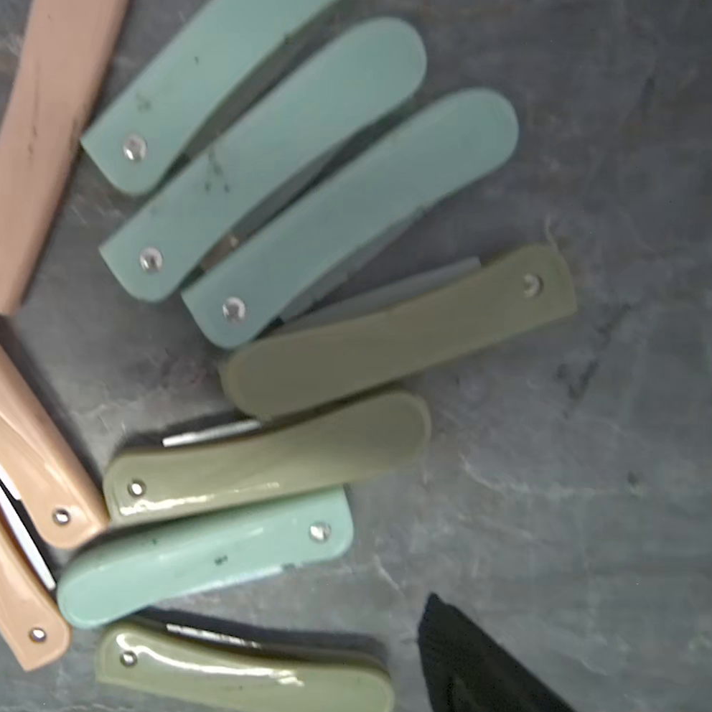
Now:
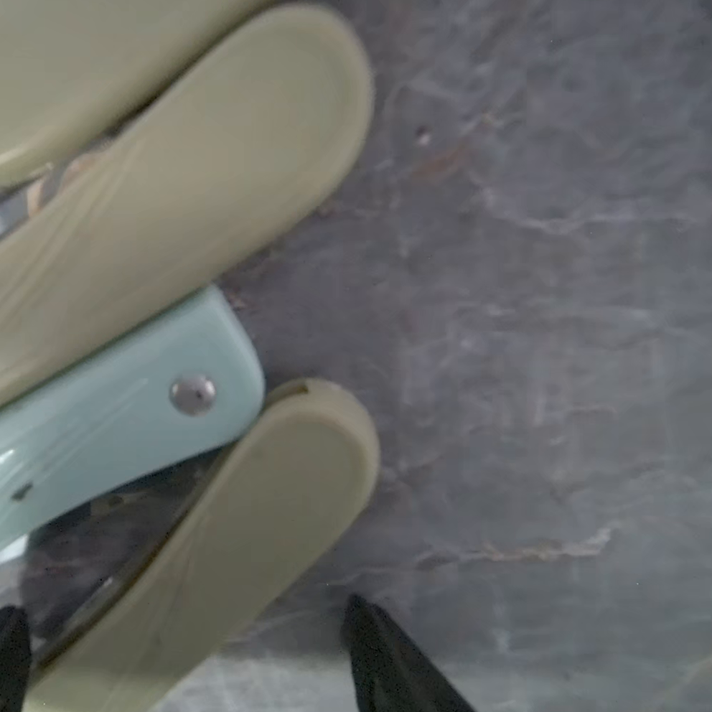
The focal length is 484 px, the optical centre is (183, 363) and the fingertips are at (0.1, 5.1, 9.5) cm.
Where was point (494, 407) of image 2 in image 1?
[453, 563]
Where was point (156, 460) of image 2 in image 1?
[293, 559]
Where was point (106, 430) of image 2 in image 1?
[273, 539]
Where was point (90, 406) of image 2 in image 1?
[269, 525]
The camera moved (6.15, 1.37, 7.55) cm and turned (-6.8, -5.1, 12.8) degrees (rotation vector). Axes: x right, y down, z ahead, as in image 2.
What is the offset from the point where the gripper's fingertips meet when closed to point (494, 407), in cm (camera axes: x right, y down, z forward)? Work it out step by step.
Match in image 1: (453, 563)
Lens distortion: small
With the camera's turn undone = (453, 563) rotated by (6.8, 5.1, -12.8) degrees = (535, 439)
Shift in x = 535 - 494 = 41 px
Pixels from centre = 535 - 183 = 352 px
Depth = (focal length * move right - pixels from centre * move ahead) / shift = (484 * 6.15 - 352 * 7.55) / 41 = (2976.6 - 2657.6) / 41 = 319 / 41 = 7.8 cm
Right of the camera = (x - centre x) * depth / focal length = (494 - 183) * 7.8 / 484 = 5.0 cm
Down from the camera = (y - centre y) * depth / focal length = (407 - 363) * 7.8 / 484 = 0.7 cm
Offset = (right, down, depth) - fingertips = (5.0, 0.7, 7.8) - (0.1, 5.1, 9.5) = (4.9, -4.4, -1.7) cm
Is that point where the fingertips would close? no
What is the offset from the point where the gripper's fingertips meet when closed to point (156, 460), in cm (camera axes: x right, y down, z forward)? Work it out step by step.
Match in image 1: (293, 559)
Lens distortion: small
With the camera's turn undone = (293, 559) rotated by (6.8, 5.1, -12.8) degrees = (369, 467)
Shift in x = 369 - 156 = 213 px
Pixels from centre = 369 - 183 = 186 px
Depth = (focal length * move right - pixels from centre * move ahead) / shift = (484 * 6.15 - 186 * 7.55) / 213 = (2976.6 - 1404.3) / 213 = 1572.3 / 213 = 7.4 cm
Right of the camera = (x - centre x) * depth / focal length = (156 - 183) * 7.4 / 484 = -0.4 cm
Down from the camera = (y - centre y) * depth / focal length = (460 - 363) * 7.4 / 484 = 1.5 cm
Offset = (right, down, depth) - fingertips = (-0.4, 1.5, 7.4) - (0.1, 5.1, 9.5) = (-0.5, -3.6, -2.1) cm
Is that point where the fingertips would close? no
